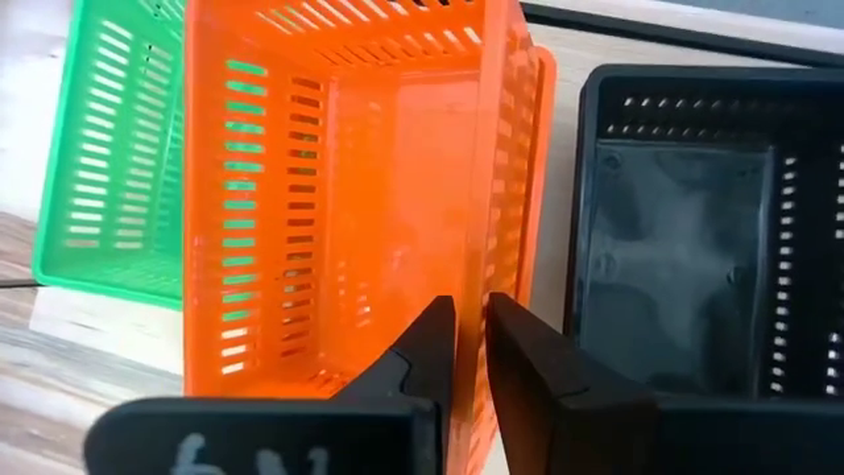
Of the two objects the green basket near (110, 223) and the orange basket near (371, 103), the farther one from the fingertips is the green basket.
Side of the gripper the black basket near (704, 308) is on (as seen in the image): right
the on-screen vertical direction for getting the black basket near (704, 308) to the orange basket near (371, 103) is up
